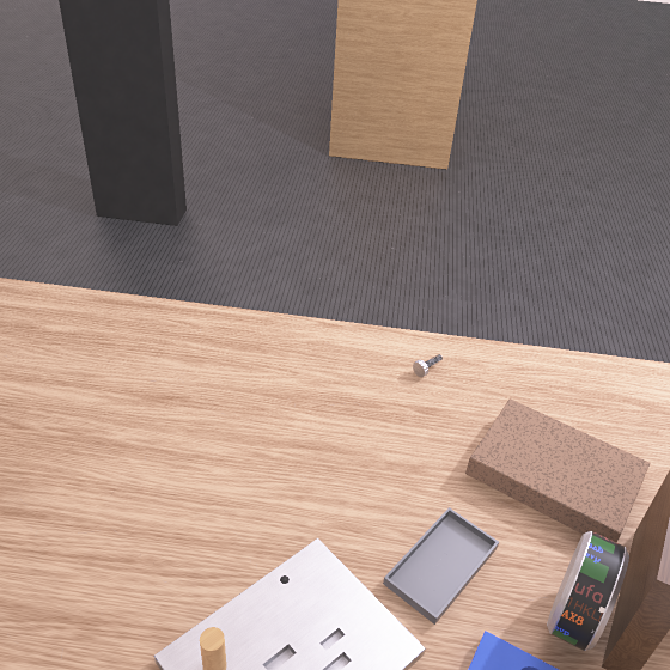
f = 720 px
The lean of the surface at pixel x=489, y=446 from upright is 90°.
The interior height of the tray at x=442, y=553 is 8 mm.
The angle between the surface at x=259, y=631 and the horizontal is 0°.
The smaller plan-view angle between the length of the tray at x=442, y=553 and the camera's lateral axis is 49°.
